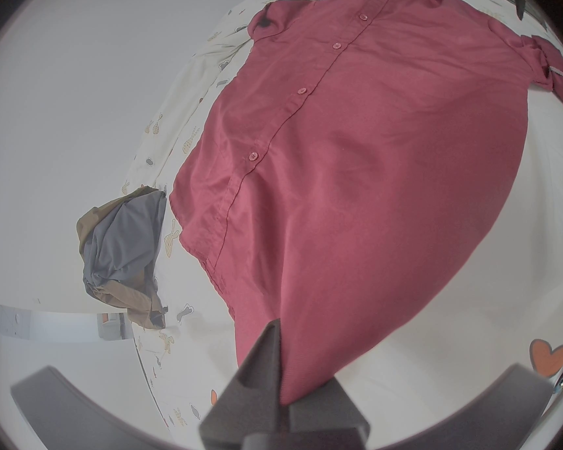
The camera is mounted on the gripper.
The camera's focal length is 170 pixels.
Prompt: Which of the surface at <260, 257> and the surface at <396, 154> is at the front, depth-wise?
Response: The surface at <396, 154> is nearer.

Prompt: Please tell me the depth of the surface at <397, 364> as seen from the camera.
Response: Maybe 0.08 m.

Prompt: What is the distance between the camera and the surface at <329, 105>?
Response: About 0.16 m.

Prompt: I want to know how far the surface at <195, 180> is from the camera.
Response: Looks like 0.30 m.

